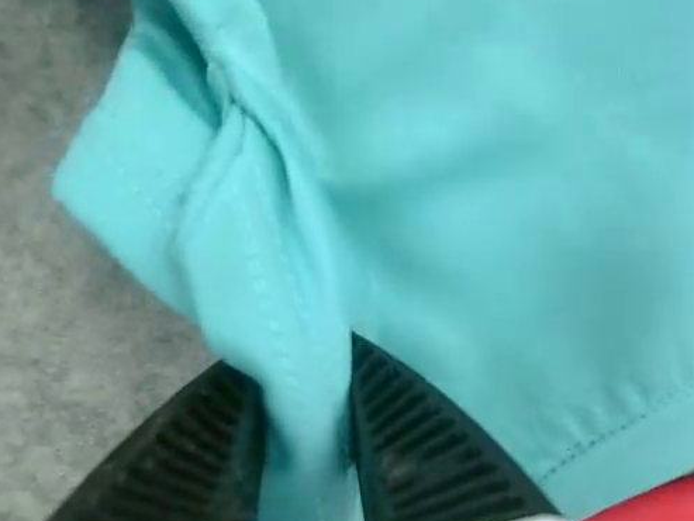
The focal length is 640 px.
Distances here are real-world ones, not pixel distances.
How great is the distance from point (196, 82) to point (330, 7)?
0.113 ft

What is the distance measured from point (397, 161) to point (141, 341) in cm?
8.4

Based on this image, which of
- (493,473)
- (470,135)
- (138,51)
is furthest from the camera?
(470,135)

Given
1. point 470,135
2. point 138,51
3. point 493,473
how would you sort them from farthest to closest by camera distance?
1. point 470,135
2. point 138,51
3. point 493,473

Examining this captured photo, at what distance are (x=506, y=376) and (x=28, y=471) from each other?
138 mm

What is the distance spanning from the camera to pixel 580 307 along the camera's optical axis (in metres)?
0.174

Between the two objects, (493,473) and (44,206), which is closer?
(493,473)

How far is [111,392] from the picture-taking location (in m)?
0.178

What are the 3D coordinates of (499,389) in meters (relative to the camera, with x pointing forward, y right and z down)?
(0.177, 0.042, 0.036)

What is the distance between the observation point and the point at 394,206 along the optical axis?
0.159m

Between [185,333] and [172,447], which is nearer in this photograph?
[172,447]

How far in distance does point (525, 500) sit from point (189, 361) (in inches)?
4.49

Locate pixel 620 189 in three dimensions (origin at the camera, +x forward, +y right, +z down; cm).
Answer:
(16.4, 7.0, -1.8)

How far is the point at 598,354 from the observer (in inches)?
6.96

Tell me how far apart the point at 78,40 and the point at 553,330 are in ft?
0.455

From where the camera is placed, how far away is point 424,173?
15.7 centimetres

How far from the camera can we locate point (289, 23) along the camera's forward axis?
0.472 feet

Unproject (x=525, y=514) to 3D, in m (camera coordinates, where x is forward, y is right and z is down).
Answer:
(0.083, 0.023, 0.033)

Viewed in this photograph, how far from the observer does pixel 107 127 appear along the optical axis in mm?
133

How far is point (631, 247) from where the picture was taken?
0.168 m

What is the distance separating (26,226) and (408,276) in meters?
0.096

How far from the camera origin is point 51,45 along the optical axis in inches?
5.69

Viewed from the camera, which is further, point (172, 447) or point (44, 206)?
point (44, 206)
